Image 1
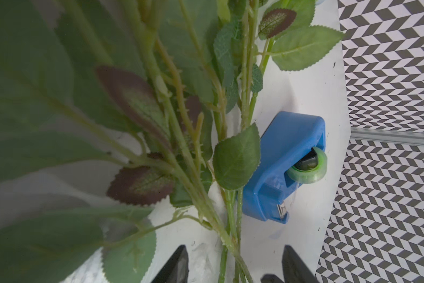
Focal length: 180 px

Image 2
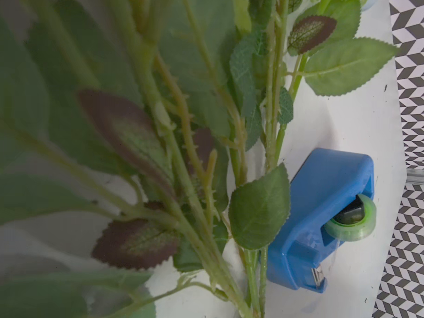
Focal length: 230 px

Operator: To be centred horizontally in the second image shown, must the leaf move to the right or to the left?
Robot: left
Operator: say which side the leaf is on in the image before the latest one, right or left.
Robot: right
